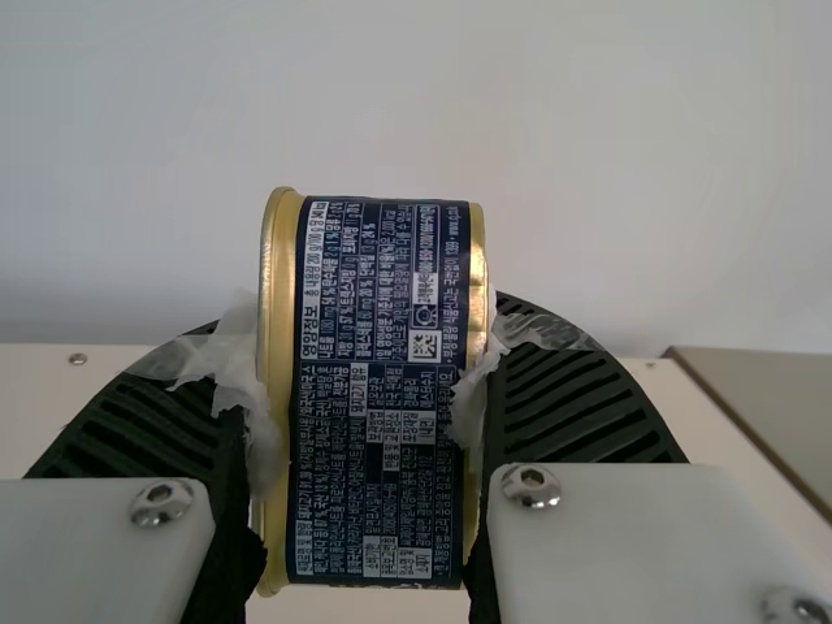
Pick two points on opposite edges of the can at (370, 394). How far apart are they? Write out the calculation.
Actual span ≈ 8.2 cm
Edge pixels: (365, 584), (377, 199)
Apparent span = √((377 - 365)² + (584 - 199)²) = 385 px
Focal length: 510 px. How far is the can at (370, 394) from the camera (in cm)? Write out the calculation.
Depth = focal length · actual span / apparent span = 510 · 8.2 / 385 = 10.9 cm
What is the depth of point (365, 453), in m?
0.10
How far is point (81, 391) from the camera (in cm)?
46.1
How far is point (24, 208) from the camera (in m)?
0.43
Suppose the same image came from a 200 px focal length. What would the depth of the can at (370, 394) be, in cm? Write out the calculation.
Depth = focal length · actual span / apparent span = 200 · 8.2 / 385 = 4.3 cm
